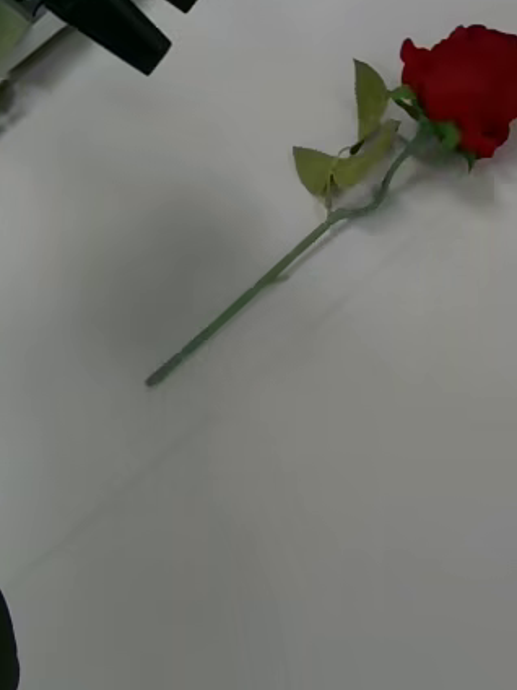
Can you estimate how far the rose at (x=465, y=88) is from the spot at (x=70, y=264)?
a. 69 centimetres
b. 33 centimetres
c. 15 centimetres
b. 33 centimetres
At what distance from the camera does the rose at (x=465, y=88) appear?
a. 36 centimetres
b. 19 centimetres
a. 36 centimetres
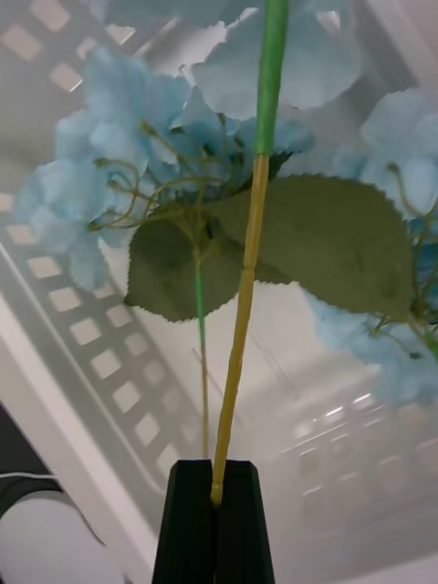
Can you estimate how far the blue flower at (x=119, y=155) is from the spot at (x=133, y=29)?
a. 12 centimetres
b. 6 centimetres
a. 12 centimetres
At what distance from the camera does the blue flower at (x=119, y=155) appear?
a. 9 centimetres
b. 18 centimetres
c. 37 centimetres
b. 18 centimetres
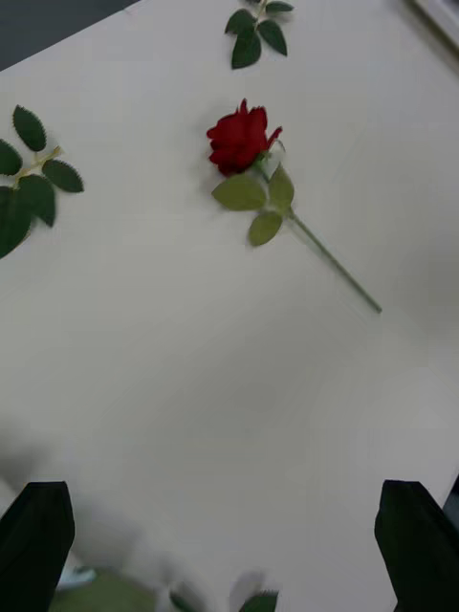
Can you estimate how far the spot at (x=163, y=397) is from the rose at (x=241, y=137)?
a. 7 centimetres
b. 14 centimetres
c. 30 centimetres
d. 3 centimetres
c. 30 centimetres
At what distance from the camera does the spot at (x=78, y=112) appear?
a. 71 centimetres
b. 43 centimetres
b. 43 centimetres
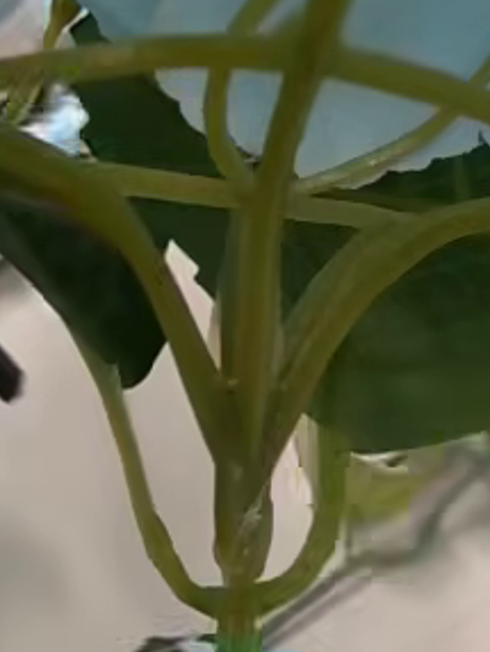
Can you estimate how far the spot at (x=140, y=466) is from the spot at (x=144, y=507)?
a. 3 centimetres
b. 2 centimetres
a. 3 centimetres
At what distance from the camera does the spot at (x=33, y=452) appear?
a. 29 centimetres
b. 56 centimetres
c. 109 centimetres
b. 56 centimetres
